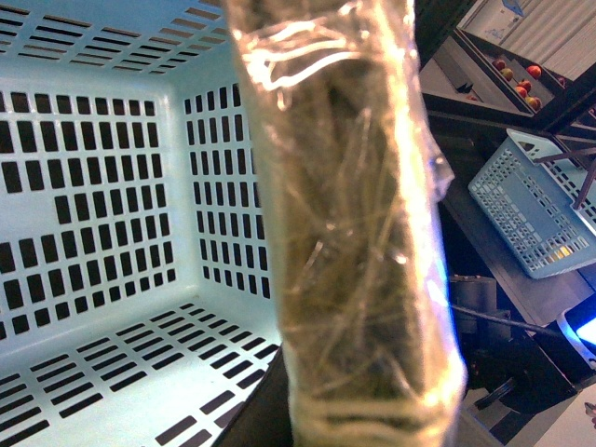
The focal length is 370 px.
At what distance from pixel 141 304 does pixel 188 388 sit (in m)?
0.099

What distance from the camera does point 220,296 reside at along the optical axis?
361 millimetres

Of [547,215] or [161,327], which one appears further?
[547,215]

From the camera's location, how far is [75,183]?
11.44 inches

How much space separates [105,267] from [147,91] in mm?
156

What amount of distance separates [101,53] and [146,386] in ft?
0.816

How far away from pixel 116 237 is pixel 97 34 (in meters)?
0.163

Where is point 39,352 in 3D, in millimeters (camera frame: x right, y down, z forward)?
(-198, 95, 282)

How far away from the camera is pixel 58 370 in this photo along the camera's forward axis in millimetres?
260

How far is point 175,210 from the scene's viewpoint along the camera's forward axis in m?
0.357

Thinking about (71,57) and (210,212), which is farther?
(210,212)

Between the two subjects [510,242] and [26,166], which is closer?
[26,166]

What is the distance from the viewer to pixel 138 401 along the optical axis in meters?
0.272

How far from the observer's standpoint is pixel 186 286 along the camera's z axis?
0.373 meters

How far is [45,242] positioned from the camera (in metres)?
0.282

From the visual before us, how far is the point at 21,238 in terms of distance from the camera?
0.276 m

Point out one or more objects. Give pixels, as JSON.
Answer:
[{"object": "blurred film-wrapped bar", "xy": [354, 233]}]

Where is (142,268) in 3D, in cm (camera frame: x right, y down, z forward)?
(-14.5, 3.8, 34.7)
